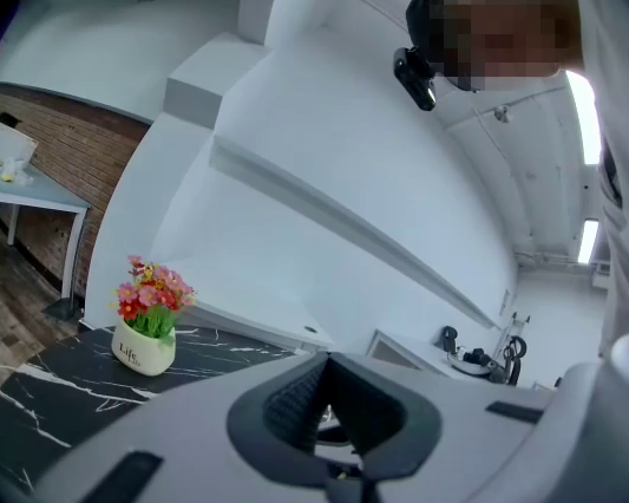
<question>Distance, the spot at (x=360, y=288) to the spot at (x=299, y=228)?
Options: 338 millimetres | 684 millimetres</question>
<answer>684 millimetres</answer>
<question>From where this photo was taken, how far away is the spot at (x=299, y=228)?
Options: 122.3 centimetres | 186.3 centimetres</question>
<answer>122.3 centimetres</answer>
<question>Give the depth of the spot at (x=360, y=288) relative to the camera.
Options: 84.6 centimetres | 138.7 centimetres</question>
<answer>138.7 centimetres</answer>
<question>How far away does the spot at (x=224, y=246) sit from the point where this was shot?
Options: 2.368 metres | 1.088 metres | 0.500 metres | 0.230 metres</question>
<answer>1.088 metres</answer>
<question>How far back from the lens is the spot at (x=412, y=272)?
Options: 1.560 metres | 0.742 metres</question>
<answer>1.560 metres</answer>
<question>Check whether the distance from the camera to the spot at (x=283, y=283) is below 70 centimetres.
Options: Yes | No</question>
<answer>No</answer>
